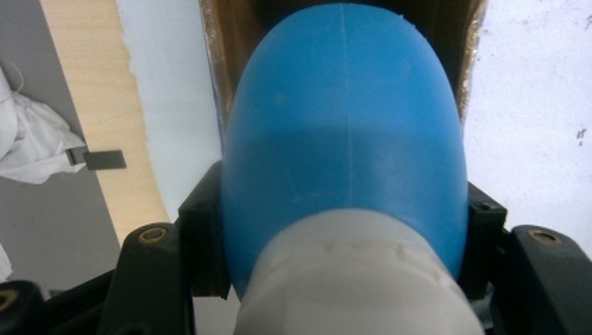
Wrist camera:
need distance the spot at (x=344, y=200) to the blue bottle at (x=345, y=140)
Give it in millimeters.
approximately 13 millimetres

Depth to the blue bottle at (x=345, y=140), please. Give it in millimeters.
approximately 67 millimetres

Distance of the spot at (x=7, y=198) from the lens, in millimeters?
approximately 1116 millimetres

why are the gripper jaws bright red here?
They aren't red, the gripper parts in view are black.

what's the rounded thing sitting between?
The two gripper jaws

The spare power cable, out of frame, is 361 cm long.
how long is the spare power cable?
361 cm

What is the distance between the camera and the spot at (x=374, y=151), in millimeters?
approximately 67 millimetres

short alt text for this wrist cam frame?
Gripper holding a blue and white object

